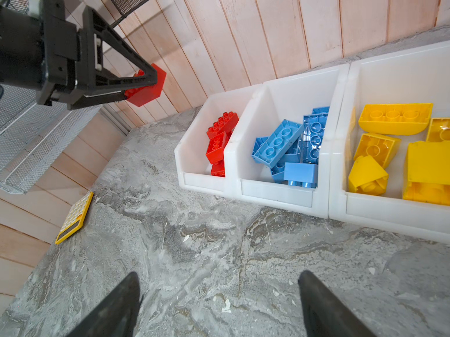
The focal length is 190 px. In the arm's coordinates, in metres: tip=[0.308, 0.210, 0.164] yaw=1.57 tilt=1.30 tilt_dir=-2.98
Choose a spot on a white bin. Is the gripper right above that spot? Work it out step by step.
White bin: at (421, 80)
Spot straight below the gripper: (294, 328)
Offset right in the image ≈ 0.210 m
Offset up in the image ≈ 0.189 m
Image right, in the arm's axes = (cos(yaw), sin(yaw)) = (cos(1.57), sin(1.57)) = (0.001, 1.000)
Image up, in the arm's axes = (-sin(yaw), cos(yaw)) = (-1.000, 0.001)
Move = offset right × image right + offset up × image up = 0.210 × (0.001, 1.000) + 0.189 × (-1.000, 0.001) = (-0.189, 0.210) m
Target = tip + move = (0.308, 0.210) + (-0.189, 0.210) = (0.119, 0.420) m
Length of the move = √((-0.189)² + 0.210²) = 0.283 m
Lined up (within 0.02 m)? 0.283 ≥ 0.02, so no
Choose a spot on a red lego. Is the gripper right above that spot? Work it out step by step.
Red lego: at (225, 125)
Spot straight below the gripper: (294, 328)
Offset right in the image ≈ -0.035 m
Offset up in the image ≈ 0.289 m
Image right, in the arm's axes = (cos(yaw), sin(yaw)) = (cos(1.57), sin(1.57)) = (0.001, 1.000)
Image up, in the arm's axes = (-sin(yaw), cos(yaw)) = (-1.000, 0.001)
Move = offset right × image right + offset up × image up = -0.035 × (0.001, 1.000) + 0.289 × (-1.000, 0.001) = (-0.289, -0.035) m
Target = tip + move = (0.308, 0.210) + (-0.289, -0.035) = (0.019, 0.175) m
Length of the move = √((-0.289)² + (-0.035)²) = 0.291 m
Lined up (within 0.02 m)? 0.291 ≥ 0.02, so no
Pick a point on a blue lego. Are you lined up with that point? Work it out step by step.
Blue lego: at (301, 173)
Spot straight below the gripper: (294, 328)
Offset right in the image ≈ 0.056 m
Offset up in the image ≈ 0.115 m
Image right, in the arm's axes = (cos(yaw), sin(yaw)) = (cos(1.57), sin(1.57)) = (0.001, 1.000)
Image up, in the arm's axes = (-sin(yaw), cos(yaw)) = (-1.000, 0.001)
Move = offset right × image right + offset up × image up = 0.056 × (0.001, 1.000) + 0.115 × (-1.000, 0.001) = (-0.115, 0.056) m
Target = tip + move = (0.308, 0.210) + (-0.115, 0.056) = (0.193, 0.266) m
Length of the move = √((-0.115)² + 0.056²) = 0.128 m
Lined up (within 0.02 m)? 0.128 ≥ 0.02, so no
